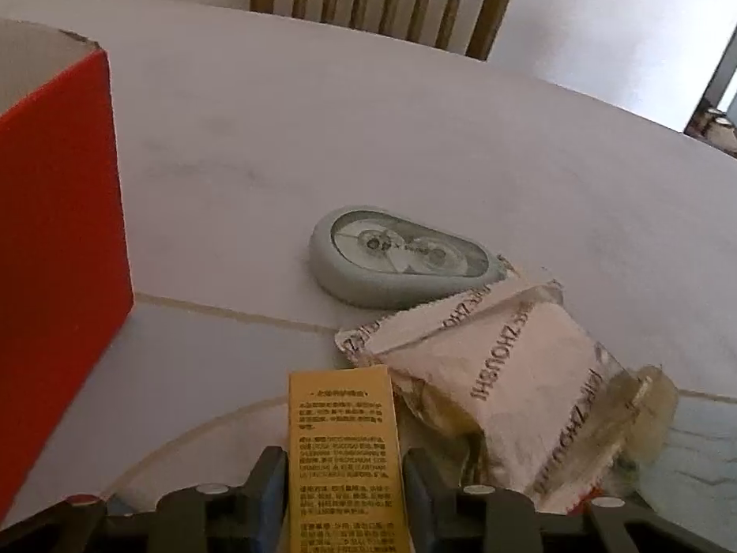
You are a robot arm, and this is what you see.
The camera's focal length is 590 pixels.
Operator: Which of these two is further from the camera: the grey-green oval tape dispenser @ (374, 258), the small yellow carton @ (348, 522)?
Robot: the grey-green oval tape dispenser
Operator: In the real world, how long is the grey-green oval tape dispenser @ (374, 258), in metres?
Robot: 0.062 m
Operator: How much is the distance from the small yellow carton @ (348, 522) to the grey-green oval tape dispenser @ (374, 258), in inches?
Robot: 4.9 in
